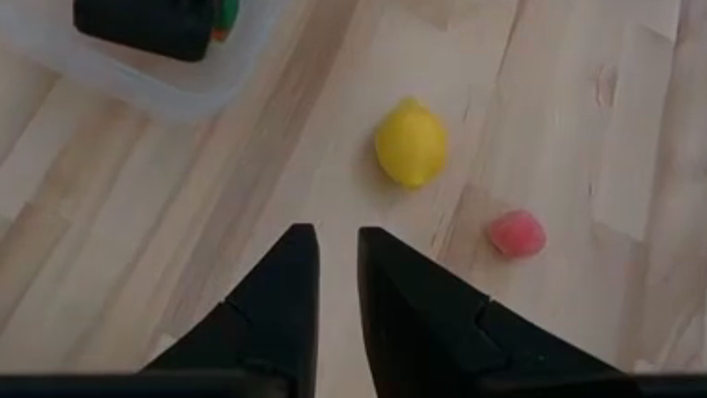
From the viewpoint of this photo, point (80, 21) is 8.7 inches away.
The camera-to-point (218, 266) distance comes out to 12.9 inches.
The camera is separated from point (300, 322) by 2.8 inches.
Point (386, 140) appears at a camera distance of 14.2 inches.
